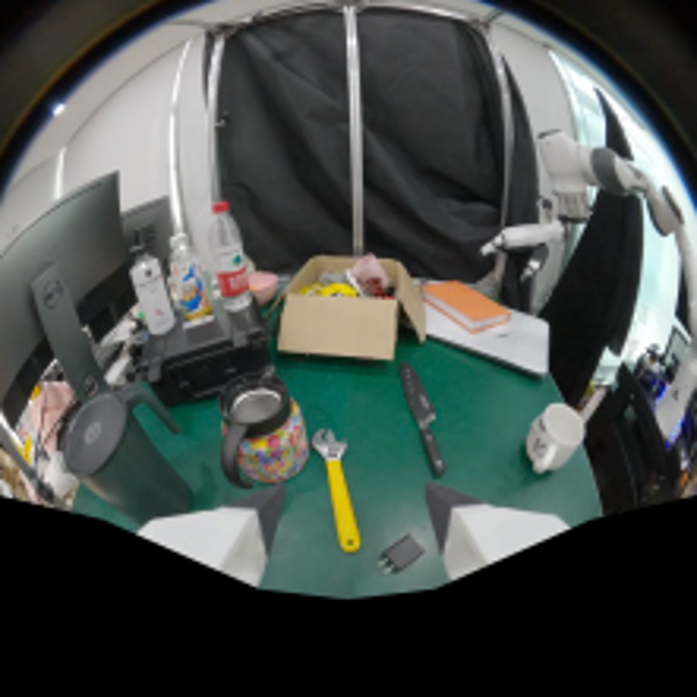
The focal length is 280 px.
does the yellow-handled wrench at (335, 490) sit closer to the lens than the black knife at (424, 417) does
A: No B: Yes
B
Say which is nearer to the lens: the open cardboard box at (351, 310) or the small black block at (402, 553).
A: the small black block B: the open cardboard box
A
How much distance separates the camera from the point at (156, 168)?
A: 101.8 cm B: 213.4 cm C: 937.1 cm D: 447.2 cm
A
Give the depth of the green table mat at (484, 392) relative to the camera.
A: 49.5 cm B: 421.9 cm C: 101.1 cm D: 206.5 cm
A
